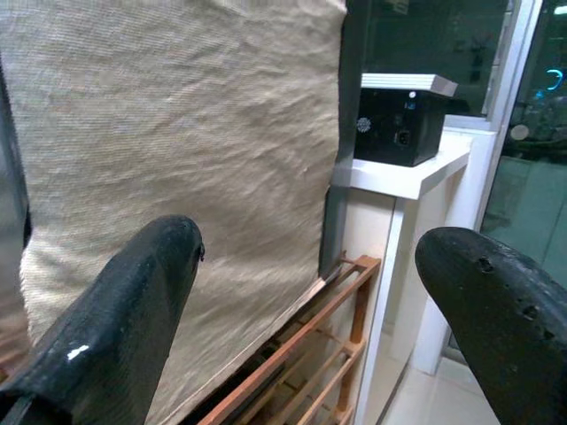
pixel <523, 135> to the hanging cloth at <178, 133> straight line ... 1070 millimeters
relative depth pixel <361, 238> wrt the hanging cloth at <178, 133> ... 437 millimeters
viewer distance to pixel <60, 200> ... 201 millimeters
lens-to-pixel <230, 281> distance ... 322 millimeters
greater camera distance (pixel <117, 215>, pixel <21, 127>) ... pixel <117, 215>
farthest of pixel <523, 135> and pixel <127, 18> ... pixel <523, 135>
